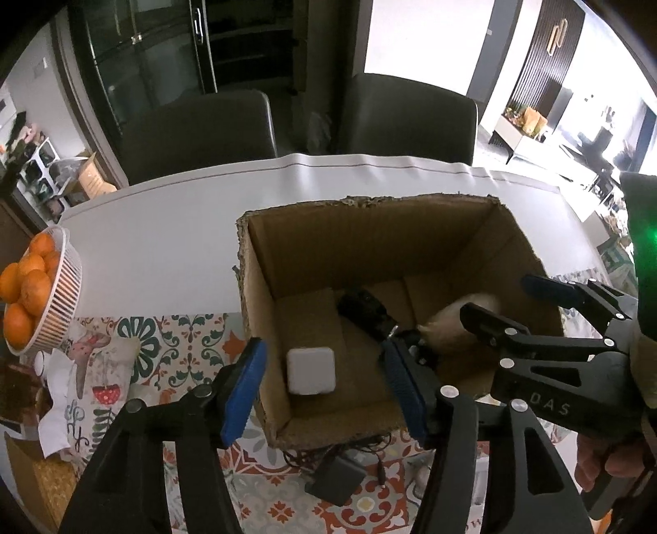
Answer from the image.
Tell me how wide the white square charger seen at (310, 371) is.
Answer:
roughly 4.5 cm
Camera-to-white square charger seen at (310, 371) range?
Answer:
roughly 22.3 cm
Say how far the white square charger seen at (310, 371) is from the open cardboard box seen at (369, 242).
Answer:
roughly 12.8 cm
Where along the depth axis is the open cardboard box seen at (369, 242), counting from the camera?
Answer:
roughly 22.0 cm
